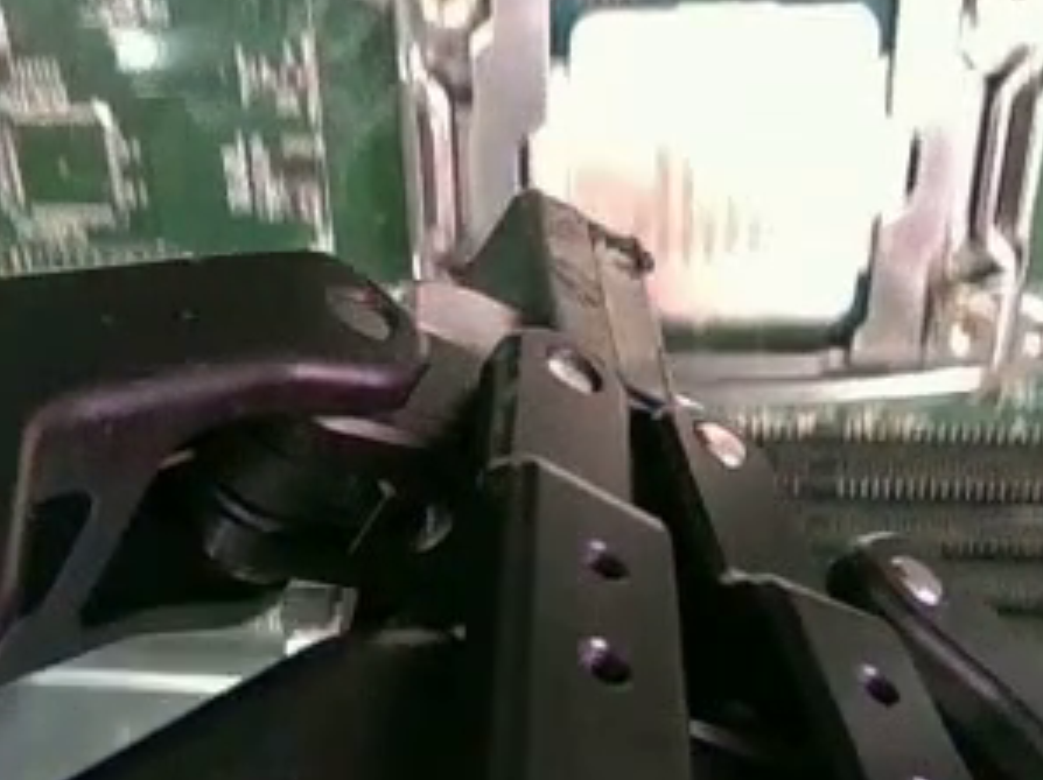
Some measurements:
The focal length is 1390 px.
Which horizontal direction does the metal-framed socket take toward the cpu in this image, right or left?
Right.
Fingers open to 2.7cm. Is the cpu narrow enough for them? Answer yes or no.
No.
